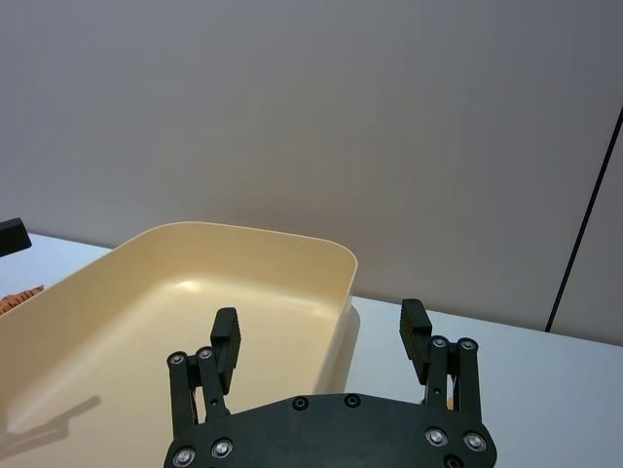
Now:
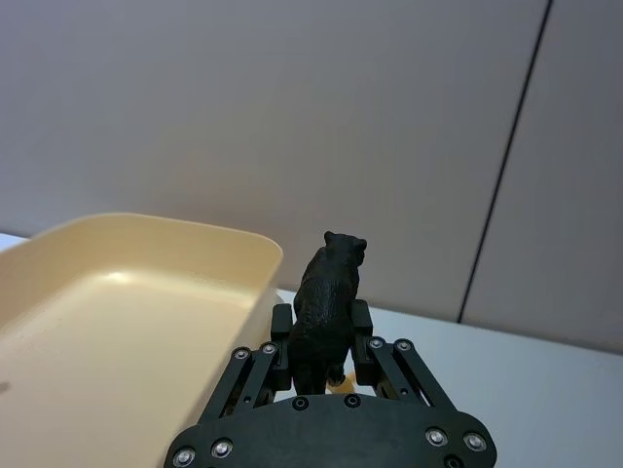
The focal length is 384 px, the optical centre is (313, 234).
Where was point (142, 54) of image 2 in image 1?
[204, 60]
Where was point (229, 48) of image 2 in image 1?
[293, 47]
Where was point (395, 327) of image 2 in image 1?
[477, 336]
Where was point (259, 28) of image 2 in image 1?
[325, 24]
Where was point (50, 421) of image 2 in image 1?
[138, 438]
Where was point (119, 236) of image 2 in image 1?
[187, 245]
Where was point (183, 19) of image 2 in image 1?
[245, 20]
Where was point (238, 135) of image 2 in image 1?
[303, 137]
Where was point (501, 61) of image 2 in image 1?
[608, 37]
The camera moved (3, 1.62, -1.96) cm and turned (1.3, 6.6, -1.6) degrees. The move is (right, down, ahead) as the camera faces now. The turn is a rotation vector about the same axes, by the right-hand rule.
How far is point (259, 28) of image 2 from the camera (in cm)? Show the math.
Match in image 1: (325, 24)
Lens distortion: small
Without the rotation = (325, 24) rotated by (-1.3, -6.6, 1.6) degrees = (287, 35)
Shift in x = 287 - 259 = 28 px
Pixels from centre = 287 - 313 = -26 px
Depth = (focal length * move right - pixels from centre * move ahead) / shift = (384 * 3 - (-26) * (-1.96)) / 28 = (1152 - 50.96) / 28 = 1101.04 / 28 = 39.3 cm
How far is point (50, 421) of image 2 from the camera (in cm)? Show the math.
Match in image 1: (138, 438)
Lens distortion: small
Without the rotation = (138, 438) rotated by (-1.3, -6.6, 1.6) degrees = (72, 457)
Shift in y = 457 - 421 = 36 px
Pixels from centre = 457 - 234 = 223 px
Depth = (focal length * move down - pixels from centre * move ahead) / shift = (384 * 1.62 - 223 * (-1.96)) / 36 = (622.08 - (-437.08)) / 36 = 1059.16 / 36 = 29.4 cm
